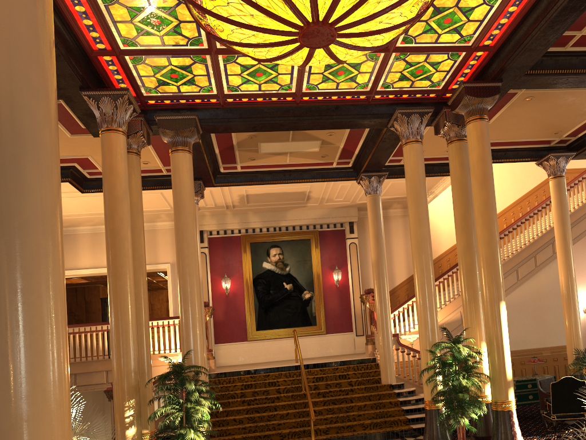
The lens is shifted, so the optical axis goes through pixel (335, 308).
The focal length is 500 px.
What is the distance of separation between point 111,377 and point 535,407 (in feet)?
33.8

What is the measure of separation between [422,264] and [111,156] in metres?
5.10

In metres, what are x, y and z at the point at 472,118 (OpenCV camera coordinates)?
(2.19, -3.02, 7.90)

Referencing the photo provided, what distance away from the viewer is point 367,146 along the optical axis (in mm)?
10678

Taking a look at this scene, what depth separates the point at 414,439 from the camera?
31.8 feet

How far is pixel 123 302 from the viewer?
6.99m

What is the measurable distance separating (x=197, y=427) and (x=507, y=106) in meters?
7.97

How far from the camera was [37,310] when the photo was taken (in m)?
2.37

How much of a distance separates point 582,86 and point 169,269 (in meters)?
12.4

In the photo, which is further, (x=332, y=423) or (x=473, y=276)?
(x=332, y=423)

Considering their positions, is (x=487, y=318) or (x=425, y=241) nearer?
(x=487, y=318)

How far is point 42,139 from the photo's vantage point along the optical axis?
247 centimetres

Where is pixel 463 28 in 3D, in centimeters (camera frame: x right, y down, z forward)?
(176, -385, 685)

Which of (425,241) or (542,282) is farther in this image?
(542,282)

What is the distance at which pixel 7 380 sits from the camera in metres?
2.30

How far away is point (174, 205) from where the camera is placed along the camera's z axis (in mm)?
8041

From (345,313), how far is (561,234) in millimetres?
7162

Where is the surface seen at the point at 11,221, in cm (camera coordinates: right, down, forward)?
(-152, -41, 235)

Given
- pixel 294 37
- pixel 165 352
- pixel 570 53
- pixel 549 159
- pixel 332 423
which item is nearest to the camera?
pixel 294 37

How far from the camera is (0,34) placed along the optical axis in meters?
2.40

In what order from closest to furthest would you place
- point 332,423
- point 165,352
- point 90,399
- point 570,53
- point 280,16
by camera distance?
1. point 280,16
2. point 570,53
3. point 332,423
4. point 90,399
5. point 165,352

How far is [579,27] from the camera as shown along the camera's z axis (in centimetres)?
710

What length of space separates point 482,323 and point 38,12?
7.50 metres
